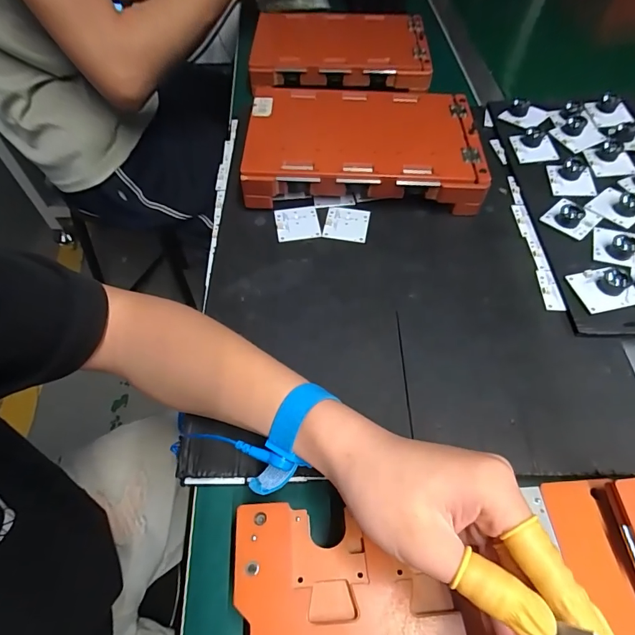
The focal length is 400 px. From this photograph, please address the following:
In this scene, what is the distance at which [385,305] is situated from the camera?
37.0 centimetres

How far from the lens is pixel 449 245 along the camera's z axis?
1.353ft

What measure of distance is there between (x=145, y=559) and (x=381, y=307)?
1.232ft

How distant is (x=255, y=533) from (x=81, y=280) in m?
0.218

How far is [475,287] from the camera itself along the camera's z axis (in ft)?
1.255

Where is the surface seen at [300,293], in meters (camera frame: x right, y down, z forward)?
(-0.015, -0.020, 0.375)

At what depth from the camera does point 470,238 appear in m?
0.418

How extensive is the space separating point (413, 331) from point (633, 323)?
187 mm

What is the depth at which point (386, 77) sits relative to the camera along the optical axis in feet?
1.904

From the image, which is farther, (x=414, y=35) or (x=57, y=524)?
(x=414, y=35)

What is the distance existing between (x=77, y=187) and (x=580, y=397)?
2.409ft

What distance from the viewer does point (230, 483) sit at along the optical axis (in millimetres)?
286

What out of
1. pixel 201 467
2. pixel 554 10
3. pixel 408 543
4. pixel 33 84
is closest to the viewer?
pixel 408 543

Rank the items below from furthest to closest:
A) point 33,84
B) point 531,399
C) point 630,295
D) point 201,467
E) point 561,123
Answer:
point 33,84
point 561,123
point 630,295
point 531,399
point 201,467

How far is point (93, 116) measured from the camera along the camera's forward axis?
625 millimetres

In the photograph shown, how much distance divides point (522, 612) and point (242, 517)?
16.3 centimetres

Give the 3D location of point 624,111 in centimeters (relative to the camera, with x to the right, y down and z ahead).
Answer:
(36.8, -24.4, 50.8)

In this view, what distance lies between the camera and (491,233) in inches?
16.75

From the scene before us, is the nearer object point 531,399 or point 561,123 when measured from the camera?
point 531,399

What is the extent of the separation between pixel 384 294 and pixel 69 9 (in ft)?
1.424

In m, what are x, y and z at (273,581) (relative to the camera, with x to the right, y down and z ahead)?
(-0.026, 0.158, 0.227)

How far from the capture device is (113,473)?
1.513ft

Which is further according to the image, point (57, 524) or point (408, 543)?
point (57, 524)
